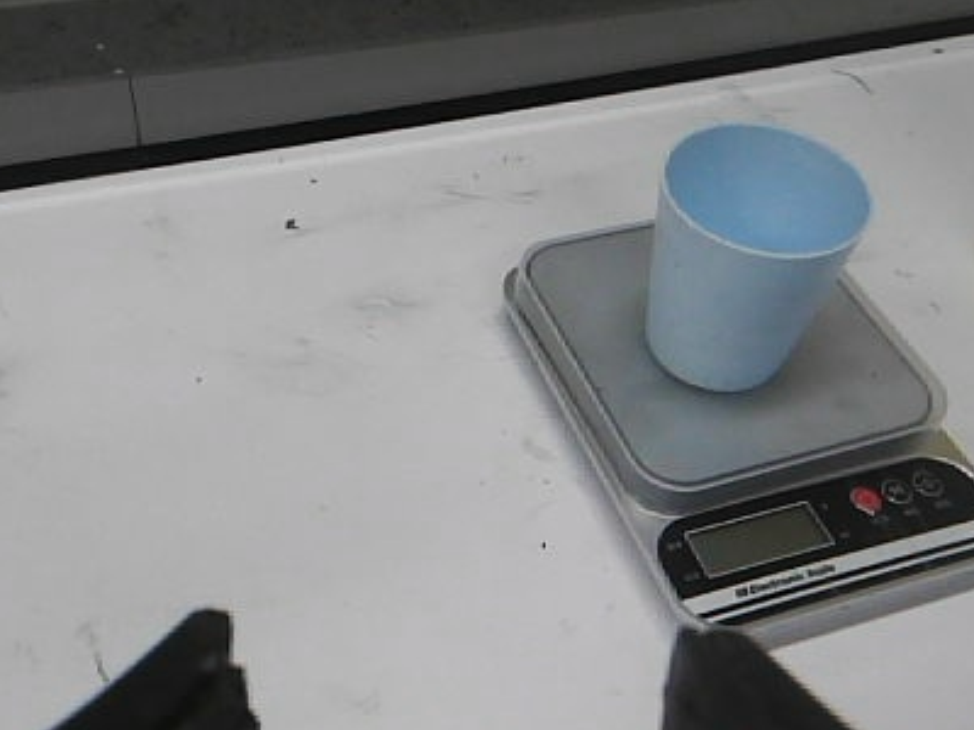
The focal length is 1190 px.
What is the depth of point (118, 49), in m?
0.540
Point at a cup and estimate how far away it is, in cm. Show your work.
Position in the image: (763, 208)
Edges: (674, 376), (795, 135)
Size in the image = √((795 − 674)² + (376 − 135)²) = 270 px
Real size ≈ 10.1 cm
Distance = focal length × real size / size in the image = 1190 × 10.1 / 270 = 44.5 cm
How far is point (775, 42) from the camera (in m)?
0.704
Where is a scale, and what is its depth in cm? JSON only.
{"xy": [807, 504], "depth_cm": 46.1}
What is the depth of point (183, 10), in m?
0.536
